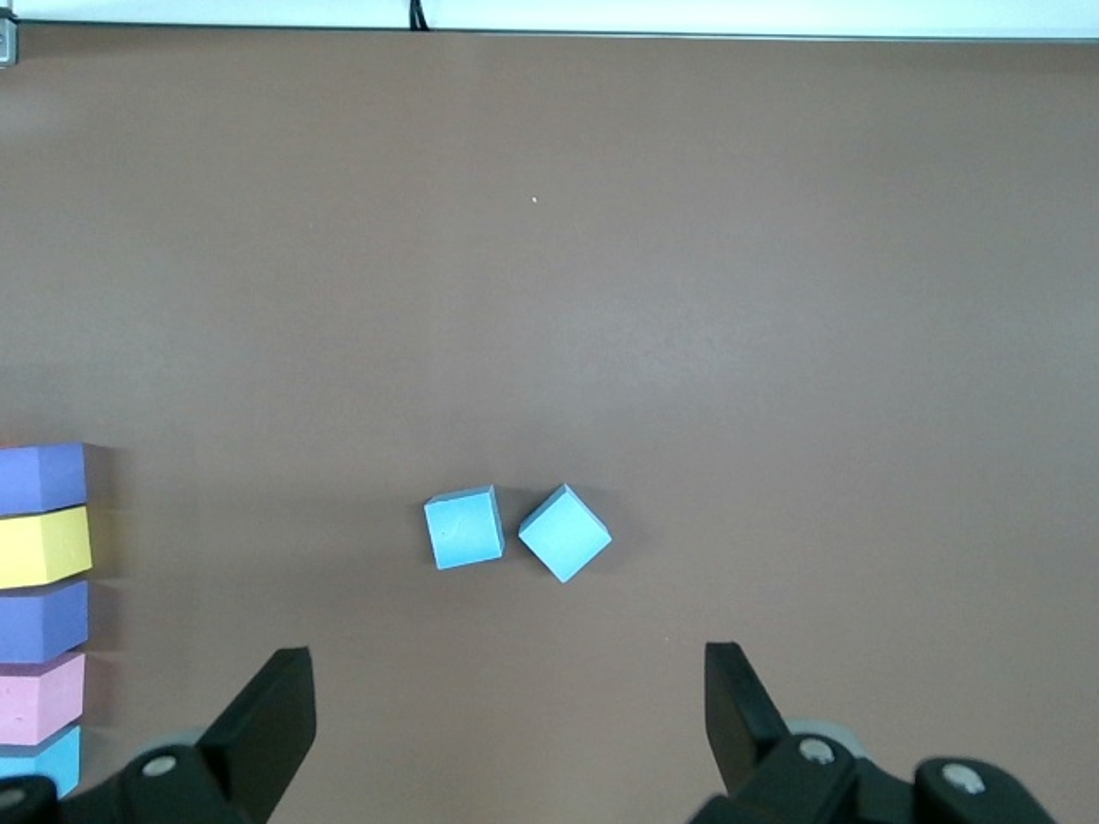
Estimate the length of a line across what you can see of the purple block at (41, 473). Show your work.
Actual size ≈ 6.1 cm
Edges: (39, 445), (44, 511)
Size in pixels = √((44 - 39)² + (511 - 445)²) = 66 px
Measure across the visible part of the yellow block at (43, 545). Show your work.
Actual size ≈ 6.2 cm
Edges: (40, 516), (47, 583)
Size in pixels = √((47 - 40)² + (583 - 516)²) = 67 px
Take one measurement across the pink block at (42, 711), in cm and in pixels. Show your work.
Actual size ≈ 6.9 cm
Edges: (42, 665), (42, 740)
Size in pixels = 740 - 665 = 75 px
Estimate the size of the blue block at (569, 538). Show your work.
Actual size ≈ 6.5 cm
Edges: (540, 508), (589, 560)
Size in pixels = √((589 - 540)² + (560 - 508)²) = 71 px
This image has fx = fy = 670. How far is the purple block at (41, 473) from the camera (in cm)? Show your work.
Depth = focal length · actual size / size in pixels = 670 · 6.1 / 66 = 61.9 cm
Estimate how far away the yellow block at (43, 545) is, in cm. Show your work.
Depth = focal length · actual size / size in pixels = 670 · 6.2 / 67 = 62.0 cm
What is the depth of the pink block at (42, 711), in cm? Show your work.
Depth = focal length · actual size / size in pixels = 670 · 6.9 / 75 = 61.6 cm
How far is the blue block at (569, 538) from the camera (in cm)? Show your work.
Depth = focal length · actual size / size in pixels = 670 · 6.5 / 71 = 61.3 cm
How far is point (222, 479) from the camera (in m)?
0.653
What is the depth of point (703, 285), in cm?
64.6
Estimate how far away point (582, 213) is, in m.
0.644
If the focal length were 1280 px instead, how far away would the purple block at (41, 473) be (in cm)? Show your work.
Depth = focal length · actual size / size in pixels = 1280 · 6.1 / 66 = 118.3 cm
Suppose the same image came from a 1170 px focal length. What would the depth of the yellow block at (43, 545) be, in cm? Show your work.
Depth = focal length · actual size / size in pixels = 1170 · 6.2 / 67 = 108.3 cm
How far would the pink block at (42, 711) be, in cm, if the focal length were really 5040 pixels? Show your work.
Depth = focal length · actual size / size in pixels = 5040 · 6.9 / 75 = 463.7 cm
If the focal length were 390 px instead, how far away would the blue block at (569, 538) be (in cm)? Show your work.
Depth = focal length · actual size / size in pixels = 390 · 6.5 / 71 = 35.7 cm
